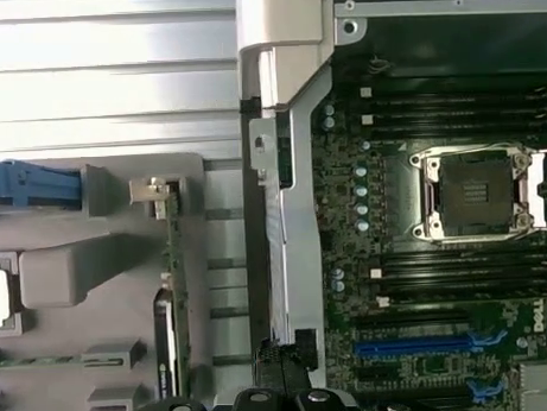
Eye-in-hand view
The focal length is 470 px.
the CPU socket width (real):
8.1 centimetres
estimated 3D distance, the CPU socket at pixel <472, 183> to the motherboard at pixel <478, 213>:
2.4 centimetres
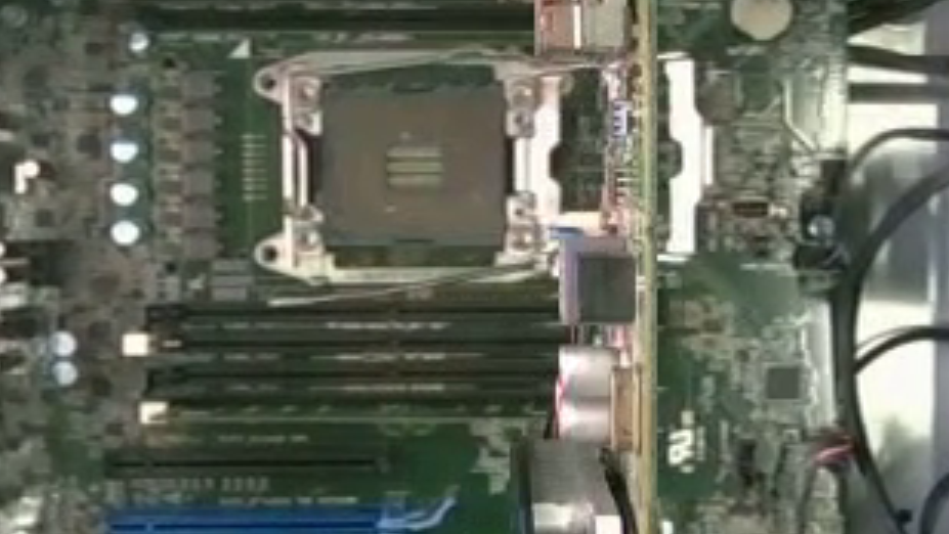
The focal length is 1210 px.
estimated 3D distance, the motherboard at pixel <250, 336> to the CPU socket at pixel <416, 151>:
8.0 centimetres
